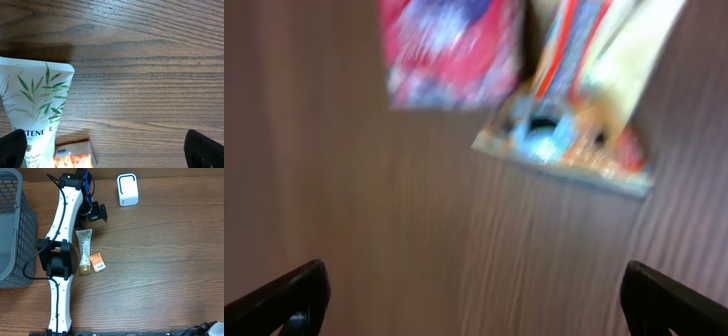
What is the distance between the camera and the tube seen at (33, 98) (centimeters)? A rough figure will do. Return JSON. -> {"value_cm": 14}
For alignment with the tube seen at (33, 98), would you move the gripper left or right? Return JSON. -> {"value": "left"}
